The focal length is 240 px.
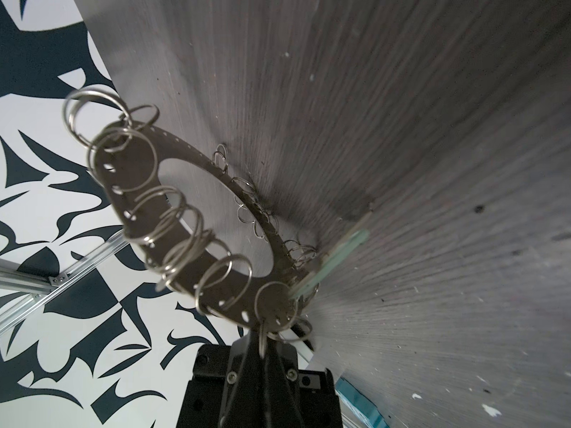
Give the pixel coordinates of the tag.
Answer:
(338, 255)

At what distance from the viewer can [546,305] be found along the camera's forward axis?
0.086 m

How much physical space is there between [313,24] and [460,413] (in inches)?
8.90

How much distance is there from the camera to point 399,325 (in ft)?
0.521

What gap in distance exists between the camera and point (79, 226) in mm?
571

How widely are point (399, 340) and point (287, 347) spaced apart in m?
0.105

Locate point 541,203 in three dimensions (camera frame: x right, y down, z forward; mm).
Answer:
(67, -3, 71)

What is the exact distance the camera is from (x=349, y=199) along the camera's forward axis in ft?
0.404

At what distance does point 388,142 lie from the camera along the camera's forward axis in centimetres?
9.1

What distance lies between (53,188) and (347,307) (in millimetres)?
597

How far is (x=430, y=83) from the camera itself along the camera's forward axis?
0.234 ft

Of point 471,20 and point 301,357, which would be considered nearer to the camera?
point 471,20

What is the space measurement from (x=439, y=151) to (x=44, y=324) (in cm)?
95.2

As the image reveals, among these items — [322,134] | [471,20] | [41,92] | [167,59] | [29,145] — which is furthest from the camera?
[29,145]

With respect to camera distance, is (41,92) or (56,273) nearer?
(41,92)

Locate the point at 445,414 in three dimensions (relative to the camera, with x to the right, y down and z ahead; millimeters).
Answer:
(114, 135, 184)

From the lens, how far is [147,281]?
27.85 inches

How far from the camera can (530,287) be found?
3.38 inches
